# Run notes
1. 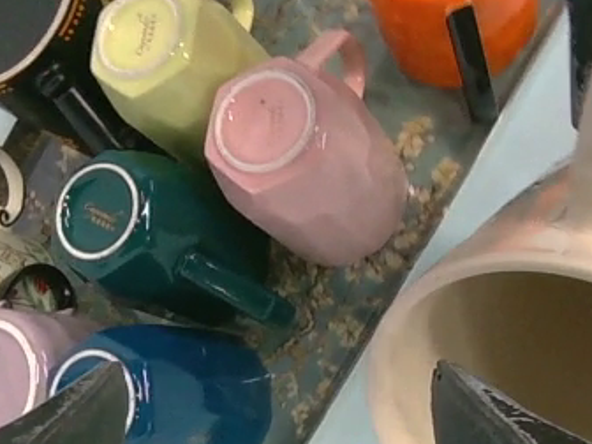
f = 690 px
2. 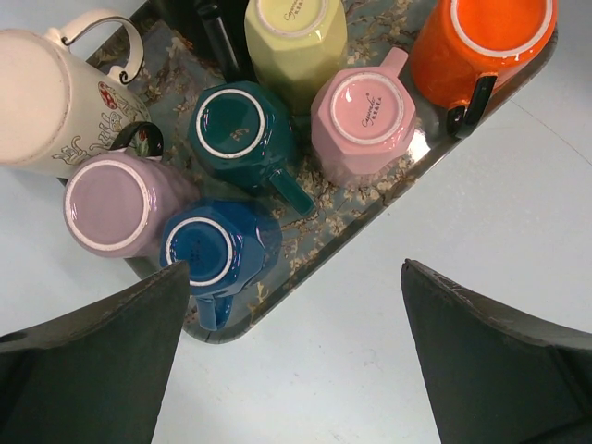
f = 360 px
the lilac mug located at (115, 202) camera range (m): 0.279
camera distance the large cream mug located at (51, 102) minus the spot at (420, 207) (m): -0.087
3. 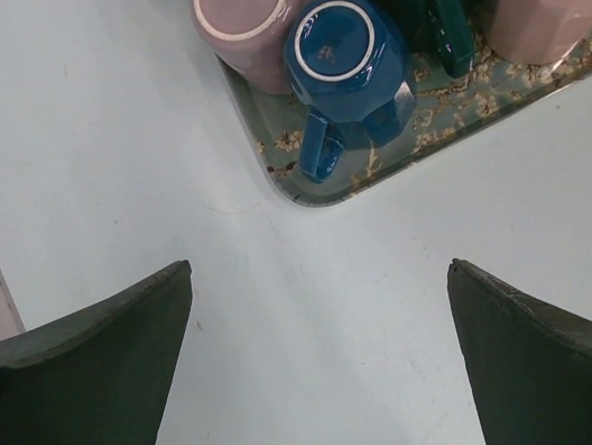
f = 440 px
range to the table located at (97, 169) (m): 0.435
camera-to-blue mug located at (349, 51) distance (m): 0.244
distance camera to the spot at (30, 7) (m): 0.471
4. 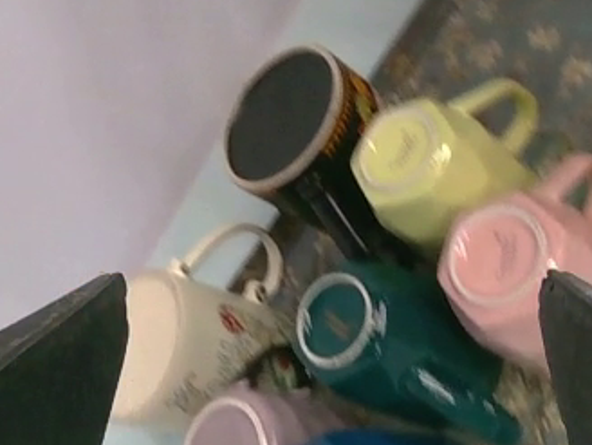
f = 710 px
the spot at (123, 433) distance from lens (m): 0.624
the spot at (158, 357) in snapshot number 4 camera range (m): 0.446
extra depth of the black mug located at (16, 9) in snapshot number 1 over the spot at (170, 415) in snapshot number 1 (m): 0.078
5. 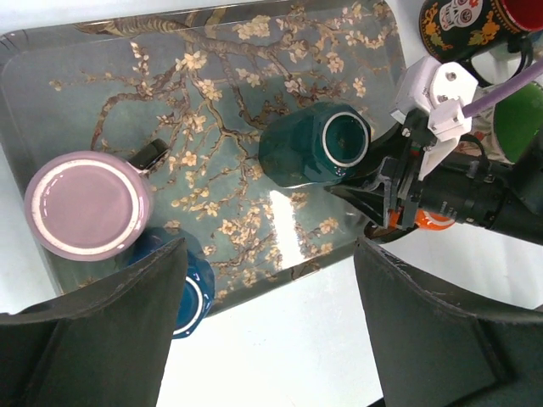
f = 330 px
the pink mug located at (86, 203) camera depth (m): 0.243
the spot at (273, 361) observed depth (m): 0.399
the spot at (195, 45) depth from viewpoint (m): 0.346
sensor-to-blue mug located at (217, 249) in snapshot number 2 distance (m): 0.243
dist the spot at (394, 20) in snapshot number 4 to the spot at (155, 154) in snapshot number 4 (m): 0.248
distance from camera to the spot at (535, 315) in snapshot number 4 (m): 0.299
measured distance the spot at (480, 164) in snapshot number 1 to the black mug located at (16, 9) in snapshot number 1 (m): 0.264
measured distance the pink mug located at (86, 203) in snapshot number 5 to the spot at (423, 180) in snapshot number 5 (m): 0.258
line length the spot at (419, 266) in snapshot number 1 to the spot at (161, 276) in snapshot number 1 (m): 0.141
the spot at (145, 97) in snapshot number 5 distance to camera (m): 0.331
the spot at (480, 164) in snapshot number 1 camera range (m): 0.384
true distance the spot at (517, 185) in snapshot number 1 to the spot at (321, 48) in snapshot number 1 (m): 0.127
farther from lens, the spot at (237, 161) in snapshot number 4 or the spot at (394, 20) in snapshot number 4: spot at (394, 20) in snapshot number 4
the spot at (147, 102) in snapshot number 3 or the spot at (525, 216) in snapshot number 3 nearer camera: spot at (525, 216) in snapshot number 3
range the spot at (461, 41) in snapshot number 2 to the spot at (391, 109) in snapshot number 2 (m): 0.082
